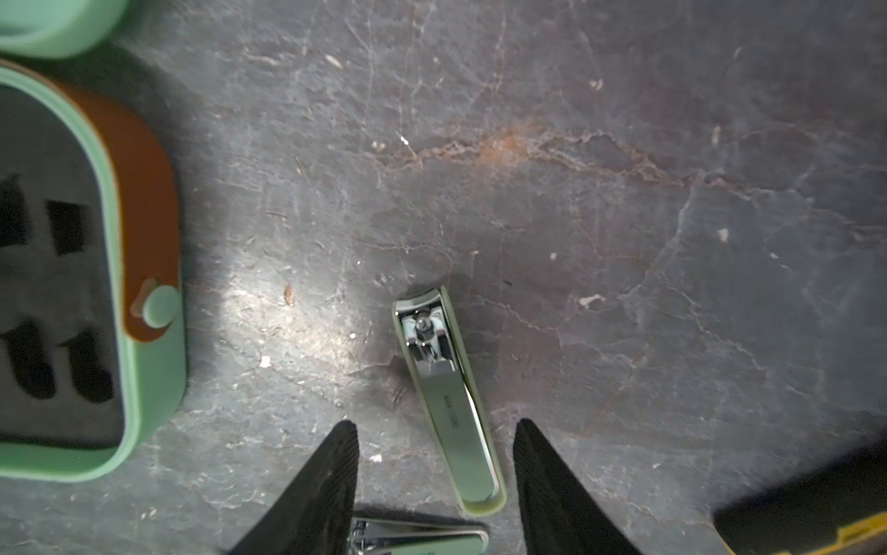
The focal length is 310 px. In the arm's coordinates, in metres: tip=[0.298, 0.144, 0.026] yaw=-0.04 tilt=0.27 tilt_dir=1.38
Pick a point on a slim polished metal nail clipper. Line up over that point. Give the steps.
Slim polished metal nail clipper: at (446, 393)
Where the gripper would land: (436, 414)
Error right in the image ≈ 0.004 m
Error up in the image ≈ 0.008 m
Image right, in the arm's axes = (cos(yaw), sin(yaw)) = (cos(-0.04), sin(-0.04)) = (0.999, -0.040)
Image up, in the arm's axes = (-sin(yaw), cos(yaw)) = (0.040, 0.999)
Move = error right · image right + error up · image up = 0.004 · (0.999, -0.040) + 0.008 · (0.040, 0.999) = (0.004, 0.008) m
Goal = tip + move = (0.298, 0.144) + (0.004, 0.008) = (0.302, 0.152) m
Distance to move = √(0.004² + 0.008²) = 0.009 m
Lined up before the move (within 0.02 m)? 0.009 < 0.02, so yes
